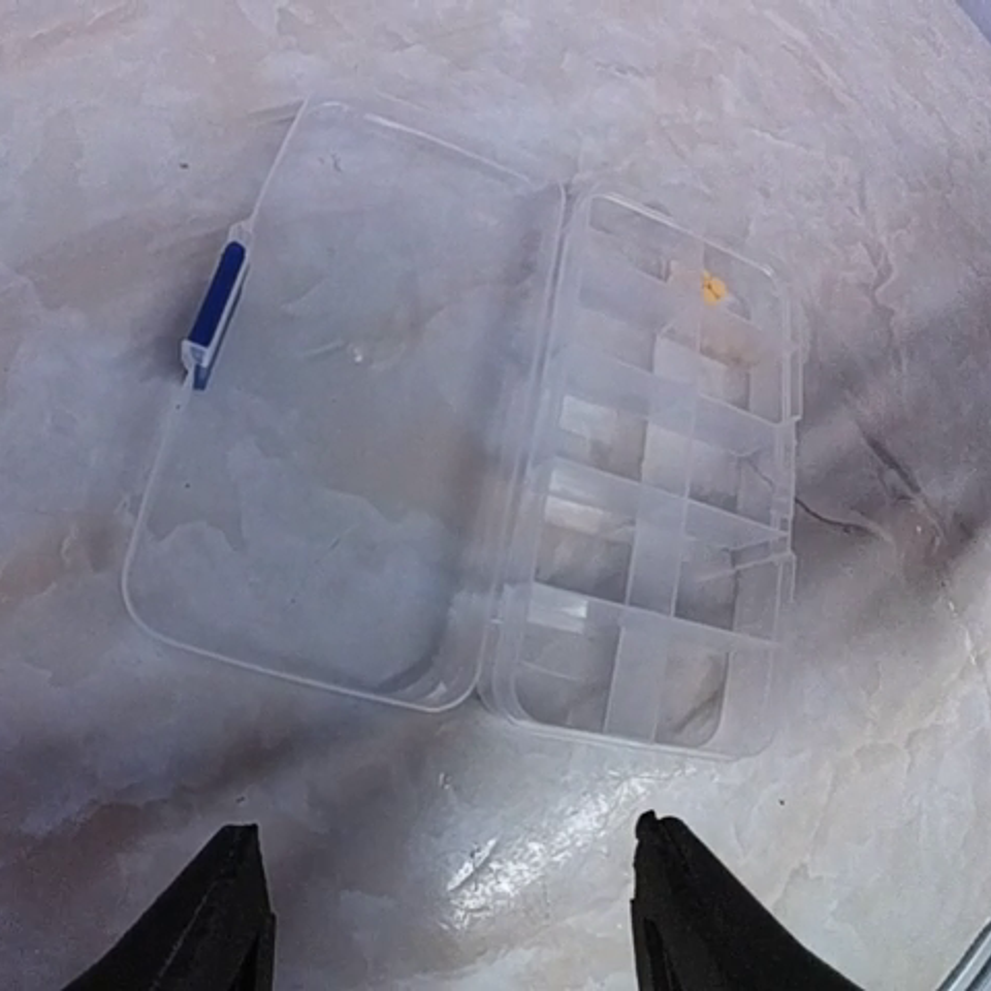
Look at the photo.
wrist-cam fingertip alignment to the organizer at x=477, y=453 ... 0.3 inches to the right, then 1.0 inches up
depth reading for the organizer at x=477, y=453 ... 6.2 inches
